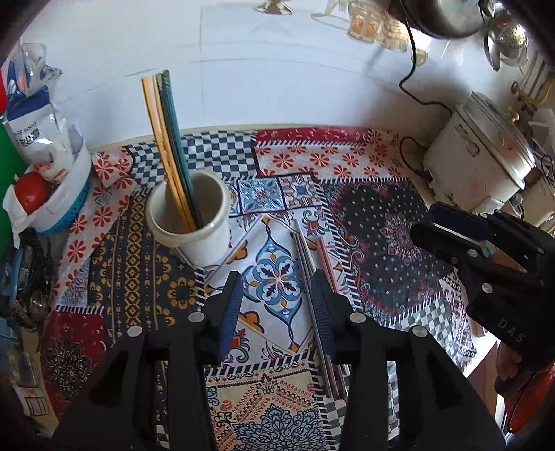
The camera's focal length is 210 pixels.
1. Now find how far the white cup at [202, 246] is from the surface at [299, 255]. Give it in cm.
Somewhere around 13.7 cm.
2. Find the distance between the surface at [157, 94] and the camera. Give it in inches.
Its depth is about 6.7 in.
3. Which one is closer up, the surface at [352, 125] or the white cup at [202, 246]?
Going with the white cup at [202, 246].
